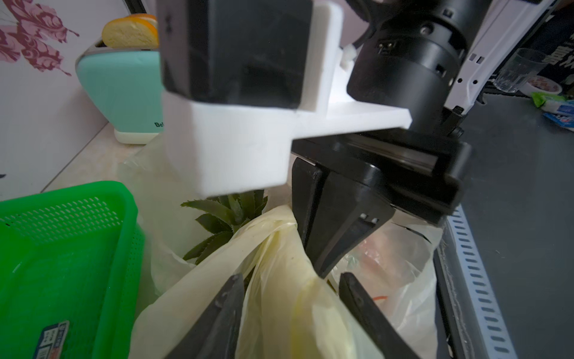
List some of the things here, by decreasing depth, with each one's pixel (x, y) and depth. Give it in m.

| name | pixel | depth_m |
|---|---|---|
| mint green toaster | [125, 85] | 0.376 |
| bread slice | [128, 32] | 0.359 |

